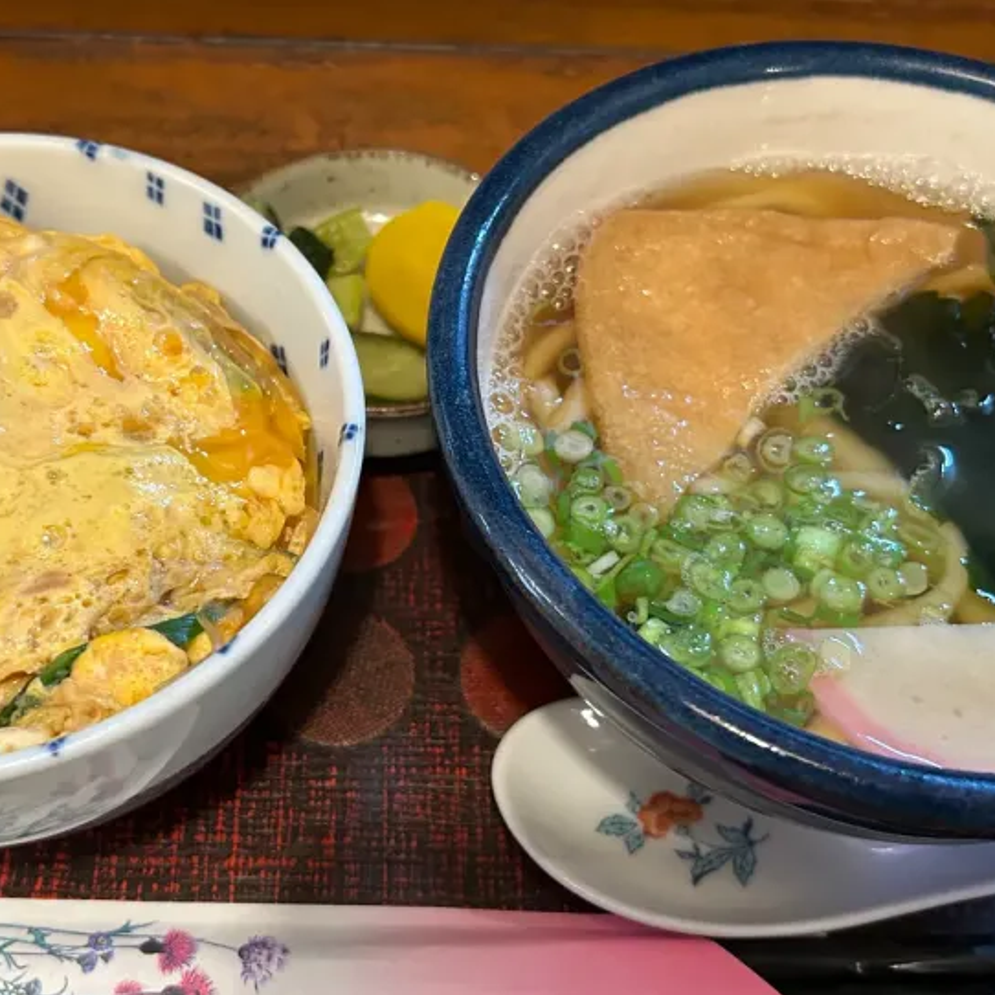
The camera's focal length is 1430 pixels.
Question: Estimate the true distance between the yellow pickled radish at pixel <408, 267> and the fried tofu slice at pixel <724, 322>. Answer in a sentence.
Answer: It comes to 7.8 centimeters.

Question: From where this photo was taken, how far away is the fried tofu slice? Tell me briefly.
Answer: Close to 26.0 centimeters.

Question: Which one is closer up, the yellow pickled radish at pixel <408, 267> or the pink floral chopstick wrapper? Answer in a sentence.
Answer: The pink floral chopstick wrapper sits closer.

